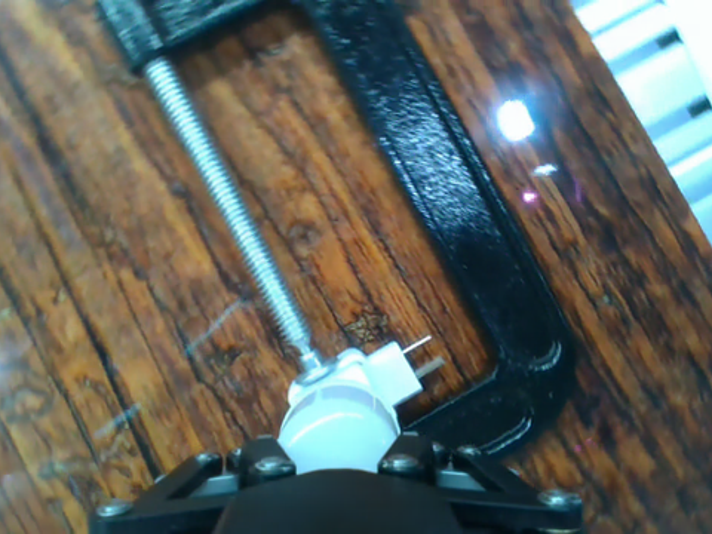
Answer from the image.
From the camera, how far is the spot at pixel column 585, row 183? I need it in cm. 35.8 cm
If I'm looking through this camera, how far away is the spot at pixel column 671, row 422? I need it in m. 0.365 m
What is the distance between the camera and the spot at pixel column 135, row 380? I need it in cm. 34.9 cm
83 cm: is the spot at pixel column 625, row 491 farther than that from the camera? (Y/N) N
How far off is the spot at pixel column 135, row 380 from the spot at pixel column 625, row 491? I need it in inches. 10.5 in
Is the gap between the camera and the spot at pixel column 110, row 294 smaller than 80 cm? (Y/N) Y
